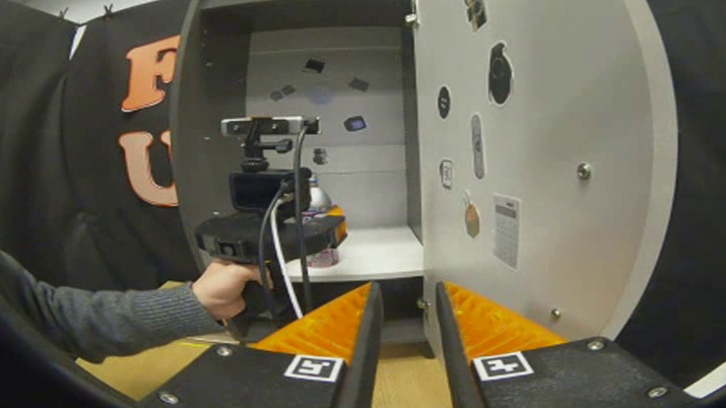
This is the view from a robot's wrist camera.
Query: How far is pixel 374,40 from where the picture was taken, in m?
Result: Approximately 0.720 m.
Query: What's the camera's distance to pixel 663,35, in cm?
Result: Approximately 47.1 cm.
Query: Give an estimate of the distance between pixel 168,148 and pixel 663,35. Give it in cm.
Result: Approximately 150.8 cm.
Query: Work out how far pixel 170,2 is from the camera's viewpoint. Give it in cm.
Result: Approximately 72.4 cm.
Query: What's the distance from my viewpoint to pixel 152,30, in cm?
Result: Approximately 74.5 cm.
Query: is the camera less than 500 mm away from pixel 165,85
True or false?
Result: False.
